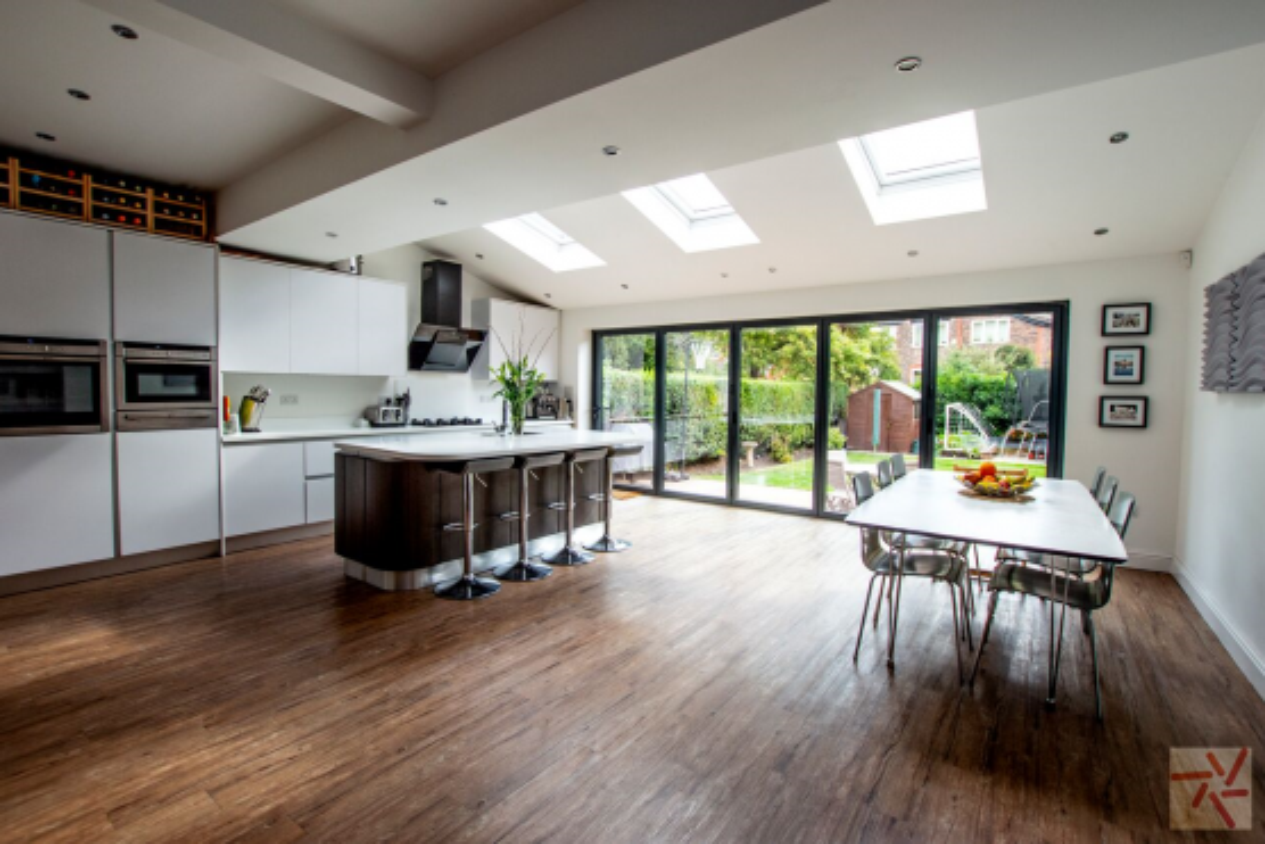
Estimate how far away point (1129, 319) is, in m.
4.393
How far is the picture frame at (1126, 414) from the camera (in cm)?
439.8
